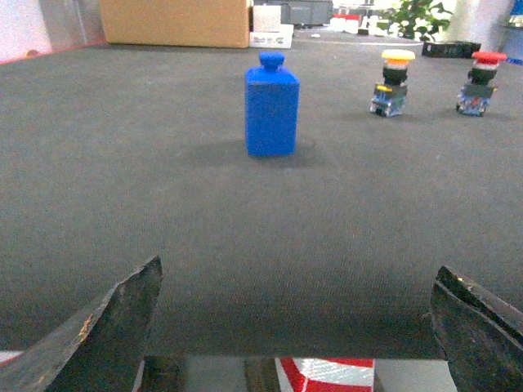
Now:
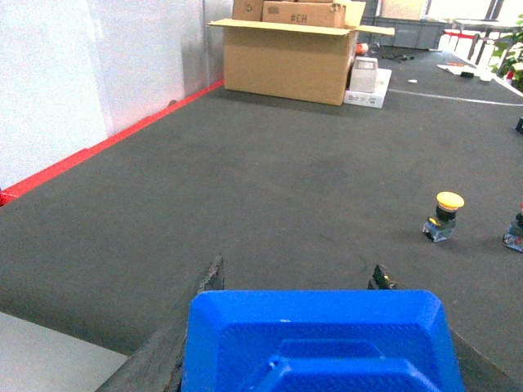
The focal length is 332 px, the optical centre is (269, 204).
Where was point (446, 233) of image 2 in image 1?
[398, 105]
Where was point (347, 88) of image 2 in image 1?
[251, 29]
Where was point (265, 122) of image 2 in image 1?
[161, 59]
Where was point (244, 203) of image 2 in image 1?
[135, 111]
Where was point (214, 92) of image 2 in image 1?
[93, 46]
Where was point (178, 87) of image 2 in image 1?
[39, 34]
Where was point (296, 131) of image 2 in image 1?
[199, 63]
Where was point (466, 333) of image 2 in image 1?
[465, 180]
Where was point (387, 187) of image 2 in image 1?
[316, 89]
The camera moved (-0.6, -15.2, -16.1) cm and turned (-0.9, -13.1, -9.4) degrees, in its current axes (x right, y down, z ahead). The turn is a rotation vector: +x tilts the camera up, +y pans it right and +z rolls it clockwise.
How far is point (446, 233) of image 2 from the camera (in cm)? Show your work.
Same point in image 1: (398, 105)
Lens distortion: small
Corrected for the turn = (398, 105) rotated by (0.9, 13.1, 9.4) degrees = (514, 118)
Shift in y = 118 - 233 = -115 px
Pixels from centre = 118 - 204 = -86 px
Depth = (focal length × move down - pixels from centre × move ahead) / shift = (332 × (-15.2) - (-86) × (-16.1)) / (-115) = (-5046.4 - 1384.6) / (-115) = -6431 / (-115) = 55.9 cm
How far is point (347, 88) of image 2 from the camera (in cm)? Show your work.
Same point in image 1: (251, 29)
Lens distortion: small
Corrected for the turn = (251, 29) rotated by (0.9, 13.1, 9.4) degrees = (358, 24)
Shift in y = 24 - 88 = -64 px
Pixels from centre = 24 - 204 = -180 px
Depth = (focal length × move down - pixels from centre × move ahead) / shift = (332 × (-15.2) - (-180) × (-16.1)) / (-64) = (-5046.4 - 2898) / (-64) = -7944.4 / (-64) = 124.1 cm
